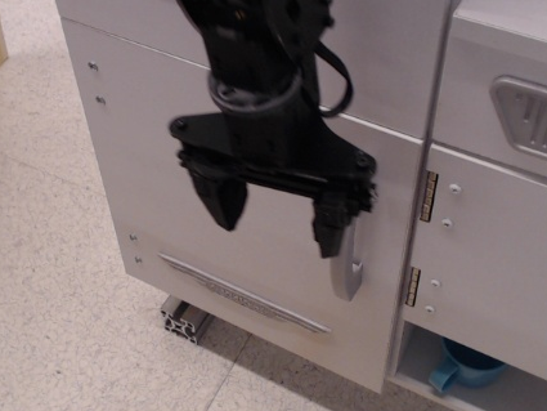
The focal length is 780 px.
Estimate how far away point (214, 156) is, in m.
0.387
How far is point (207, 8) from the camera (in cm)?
31.9
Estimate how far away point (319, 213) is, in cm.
36.4
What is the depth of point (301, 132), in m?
0.362
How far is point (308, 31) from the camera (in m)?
0.311
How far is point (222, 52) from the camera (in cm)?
31.1
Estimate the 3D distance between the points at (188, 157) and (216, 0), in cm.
10.3
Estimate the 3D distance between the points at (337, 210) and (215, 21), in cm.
10.7
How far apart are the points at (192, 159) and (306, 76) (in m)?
0.073
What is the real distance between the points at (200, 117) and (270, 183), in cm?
4.7
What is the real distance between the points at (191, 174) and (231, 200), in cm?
3.5
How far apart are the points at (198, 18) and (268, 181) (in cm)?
9.7
